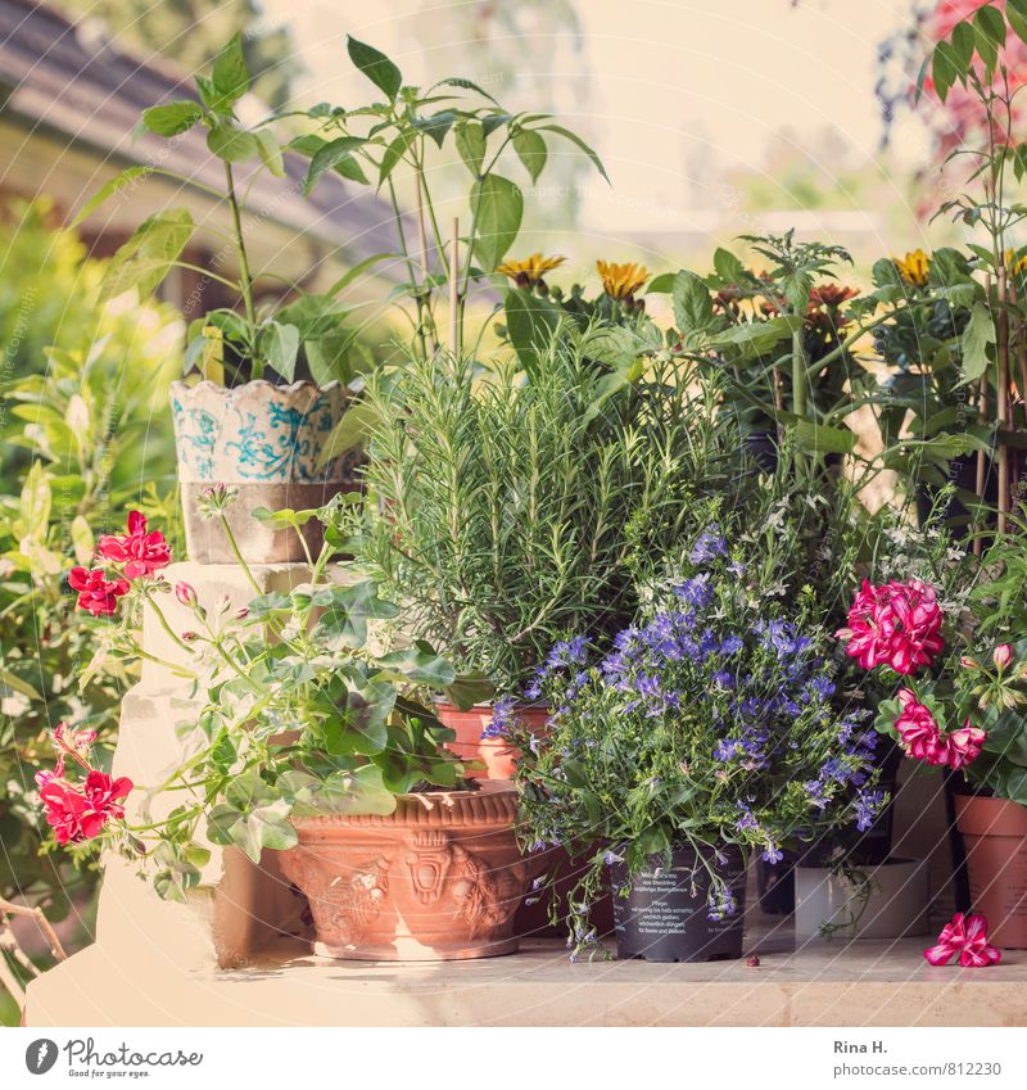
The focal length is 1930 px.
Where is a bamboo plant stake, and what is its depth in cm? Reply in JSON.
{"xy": [1003, 394], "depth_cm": 176.4}
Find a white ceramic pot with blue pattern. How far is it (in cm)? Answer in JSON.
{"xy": [257, 461], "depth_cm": 170.3}
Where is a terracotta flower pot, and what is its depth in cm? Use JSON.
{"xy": [415, 878], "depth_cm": 159.7}
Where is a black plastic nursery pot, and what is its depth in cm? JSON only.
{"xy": [678, 910], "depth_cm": 155.4}
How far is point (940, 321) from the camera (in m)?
1.815
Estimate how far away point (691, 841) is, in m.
1.542
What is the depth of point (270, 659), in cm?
160.0
